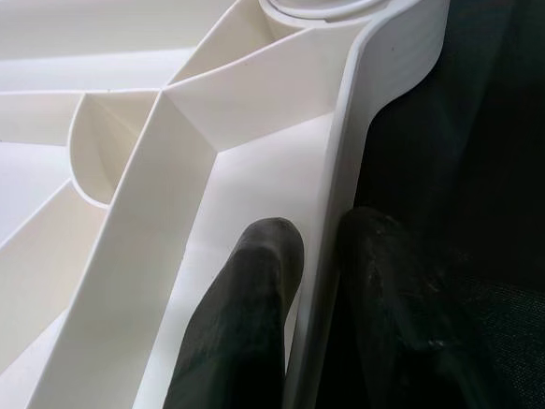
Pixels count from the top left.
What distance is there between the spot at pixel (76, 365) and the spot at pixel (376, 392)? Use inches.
~3.4 inches.
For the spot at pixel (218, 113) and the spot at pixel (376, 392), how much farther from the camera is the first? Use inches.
~3.2 inches.
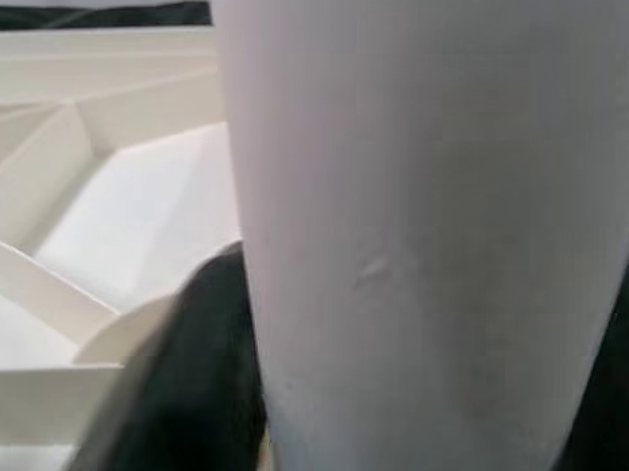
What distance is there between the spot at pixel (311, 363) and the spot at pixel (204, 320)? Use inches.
~0.6 inches.
